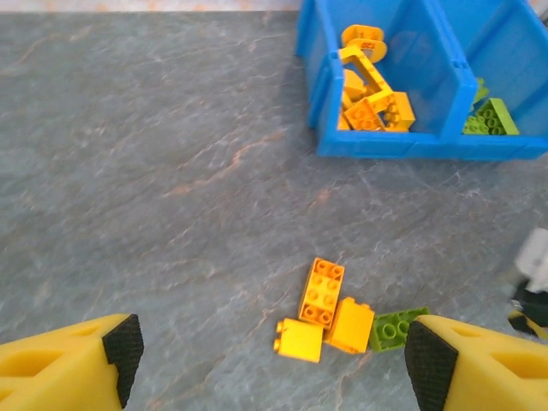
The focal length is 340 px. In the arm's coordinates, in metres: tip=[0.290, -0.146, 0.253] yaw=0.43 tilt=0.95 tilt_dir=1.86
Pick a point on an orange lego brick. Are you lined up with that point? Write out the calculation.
Orange lego brick: pixel (318, 301)
Going straight down, the gripper lands at: (225, 366)
Error right in the picture ≈ 0.086 m
Error up in the picture ≈ 0.057 m
Picture right, in the arm's axes = (cos(yaw), sin(yaw)) = (cos(0.43), sin(0.43)) = (0.909, 0.417)
Picture up, in the arm's axes = (-sin(yaw), cos(yaw)) = (-0.417, 0.909)
Move = error right * picture right + error up * picture up = 0.086 * (0.909, 0.417) + 0.057 * (-0.417, 0.909) = (0.054, 0.088) m
New position = tip + move = (0.290, -0.146) + (0.054, 0.088) = (0.344, -0.058) m
Length of the move = sqrt(0.054^2 + 0.088^2) = 0.103 m
Lined up (within 0.02 m)? 0.103 >= 0.02, so no
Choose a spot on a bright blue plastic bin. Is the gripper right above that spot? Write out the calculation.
Bright blue plastic bin: pixel (446, 43)
Going straight down, the gripper lands at: (225, 366)
Error right in the picture ≈ 0.226 m
Error up in the picture ≈ 0.335 m
Picture right, in the arm's axes = (cos(yaw), sin(yaw)) = (cos(0.43), sin(0.43)) = (0.909, 0.417)
Picture up, in the arm's axes = (-sin(yaw), cos(yaw)) = (-0.417, 0.909)
Move = error right * picture right + error up * picture up = 0.226 * (0.909, 0.417) + 0.335 * (-0.417, 0.909) = (0.066, 0.399) m
New position = tip + move = (0.290, -0.146) + (0.066, 0.399) = (0.356, 0.253) m
Length of the move = sqrt(0.066^2 + 0.399^2) = 0.404 m
Lined up (within 0.02 m)? 0.404 >= 0.02, so no
